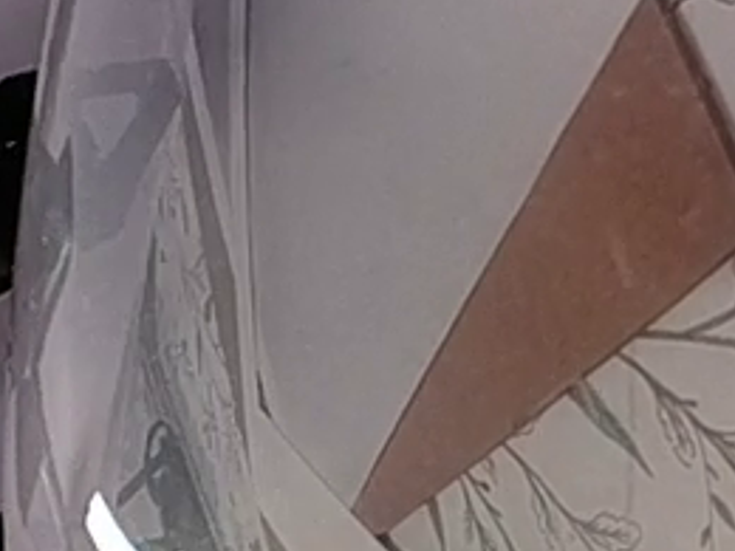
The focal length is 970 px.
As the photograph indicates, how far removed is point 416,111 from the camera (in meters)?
0.199

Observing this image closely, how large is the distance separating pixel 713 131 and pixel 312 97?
6.23 inches

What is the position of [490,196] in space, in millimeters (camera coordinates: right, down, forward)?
(22, -14, 174)

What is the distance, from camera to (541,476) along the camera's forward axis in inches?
6.63

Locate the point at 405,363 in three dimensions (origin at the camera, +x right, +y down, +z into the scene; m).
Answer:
(0.009, 0.020, 0.219)

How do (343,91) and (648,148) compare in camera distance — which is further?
(343,91)

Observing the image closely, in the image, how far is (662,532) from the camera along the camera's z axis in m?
0.137

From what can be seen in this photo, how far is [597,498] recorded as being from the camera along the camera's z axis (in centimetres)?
15.2

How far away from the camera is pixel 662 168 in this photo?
0.128 meters

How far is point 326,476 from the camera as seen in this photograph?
0.285 meters

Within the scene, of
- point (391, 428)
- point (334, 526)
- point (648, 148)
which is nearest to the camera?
point (648, 148)

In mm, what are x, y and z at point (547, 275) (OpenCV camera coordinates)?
(30, 0, 159)

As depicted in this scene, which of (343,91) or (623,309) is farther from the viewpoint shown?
(343,91)

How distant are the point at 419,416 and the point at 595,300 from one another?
8.0 cm

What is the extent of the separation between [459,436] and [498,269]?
0.140 feet

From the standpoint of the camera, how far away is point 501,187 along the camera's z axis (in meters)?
0.170

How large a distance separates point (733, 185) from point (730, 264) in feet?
0.034

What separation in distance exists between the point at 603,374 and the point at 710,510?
1.16 inches

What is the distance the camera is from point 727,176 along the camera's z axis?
0.379 ft

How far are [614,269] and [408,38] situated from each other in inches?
3.22

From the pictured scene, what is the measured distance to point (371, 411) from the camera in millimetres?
243

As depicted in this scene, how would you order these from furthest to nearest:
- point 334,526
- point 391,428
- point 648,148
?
point 334,526
point 391,428
point 648,148

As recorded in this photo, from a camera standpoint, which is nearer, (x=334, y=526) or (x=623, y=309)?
(x=623, y=309)
